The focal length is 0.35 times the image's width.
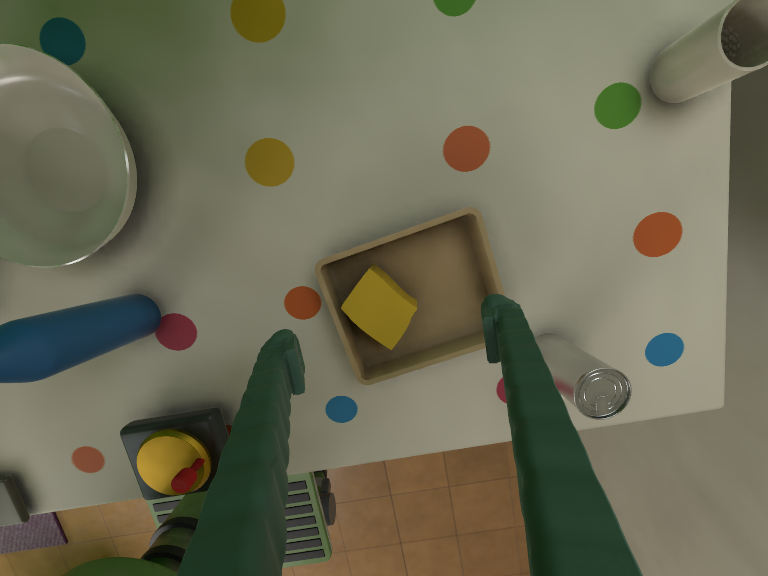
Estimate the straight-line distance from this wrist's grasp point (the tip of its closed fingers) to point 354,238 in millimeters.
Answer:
228

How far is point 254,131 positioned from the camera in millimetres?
400

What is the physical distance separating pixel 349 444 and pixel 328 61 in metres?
0.569

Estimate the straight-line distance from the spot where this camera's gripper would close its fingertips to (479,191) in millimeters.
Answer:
283

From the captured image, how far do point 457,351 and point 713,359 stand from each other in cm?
41.6

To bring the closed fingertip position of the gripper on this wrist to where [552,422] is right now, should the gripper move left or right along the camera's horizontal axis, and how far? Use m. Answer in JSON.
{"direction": "right", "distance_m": 0.046}

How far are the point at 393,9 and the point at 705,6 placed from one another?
398 mm

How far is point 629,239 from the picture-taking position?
0.422m

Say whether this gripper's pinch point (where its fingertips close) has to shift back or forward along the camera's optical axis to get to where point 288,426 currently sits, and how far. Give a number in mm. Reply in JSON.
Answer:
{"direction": "back", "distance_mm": 85}

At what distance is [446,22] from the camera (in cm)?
37.6

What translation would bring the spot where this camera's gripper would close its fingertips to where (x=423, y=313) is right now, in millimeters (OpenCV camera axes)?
(54, 1, 207)

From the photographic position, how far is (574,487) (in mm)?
67

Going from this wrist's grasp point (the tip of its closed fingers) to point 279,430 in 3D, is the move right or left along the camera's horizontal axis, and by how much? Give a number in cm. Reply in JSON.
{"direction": "left", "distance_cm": 4.9}

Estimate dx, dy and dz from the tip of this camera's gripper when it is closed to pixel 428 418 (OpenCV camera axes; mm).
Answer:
(67, 175, 243)

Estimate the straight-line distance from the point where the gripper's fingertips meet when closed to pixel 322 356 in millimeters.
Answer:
257

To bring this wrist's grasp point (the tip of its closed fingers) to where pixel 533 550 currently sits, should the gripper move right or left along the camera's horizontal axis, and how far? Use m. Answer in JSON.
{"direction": "right", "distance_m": 0.025}

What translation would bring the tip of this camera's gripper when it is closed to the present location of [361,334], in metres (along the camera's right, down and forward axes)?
(-0.040, 0.033, 0.214)

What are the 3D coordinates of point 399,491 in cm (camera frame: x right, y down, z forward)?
(7.9, 103.3, 147.4)

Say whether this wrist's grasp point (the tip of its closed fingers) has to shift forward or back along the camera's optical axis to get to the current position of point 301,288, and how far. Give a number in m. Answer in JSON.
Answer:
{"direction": "forward", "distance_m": 0.207}

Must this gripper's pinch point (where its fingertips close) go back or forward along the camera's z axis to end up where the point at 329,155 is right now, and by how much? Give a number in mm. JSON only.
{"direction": "forward", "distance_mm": 174}
